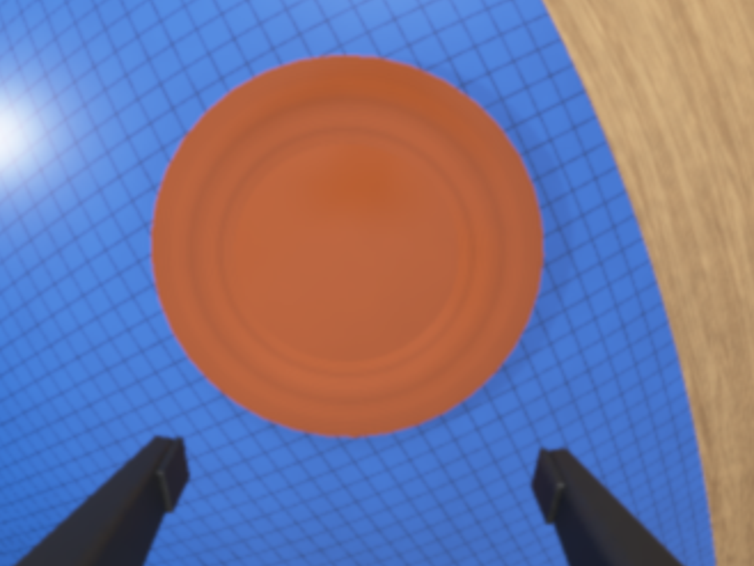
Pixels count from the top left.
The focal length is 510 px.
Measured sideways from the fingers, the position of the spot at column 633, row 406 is 9 in right.
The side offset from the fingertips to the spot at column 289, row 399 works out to 2 in left.
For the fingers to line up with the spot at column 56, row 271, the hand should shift 10 in left.
